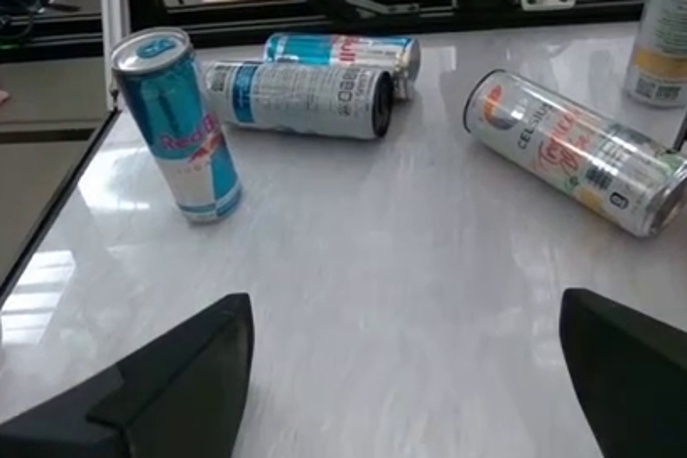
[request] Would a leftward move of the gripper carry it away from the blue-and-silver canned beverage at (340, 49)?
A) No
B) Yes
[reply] A)
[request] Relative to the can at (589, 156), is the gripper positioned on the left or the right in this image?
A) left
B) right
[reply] A)
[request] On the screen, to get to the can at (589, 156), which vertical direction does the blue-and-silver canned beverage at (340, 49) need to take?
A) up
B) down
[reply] B)
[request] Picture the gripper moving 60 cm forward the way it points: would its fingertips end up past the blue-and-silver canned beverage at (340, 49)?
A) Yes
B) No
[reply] A)
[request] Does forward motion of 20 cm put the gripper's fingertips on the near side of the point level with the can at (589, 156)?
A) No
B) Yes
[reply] B)
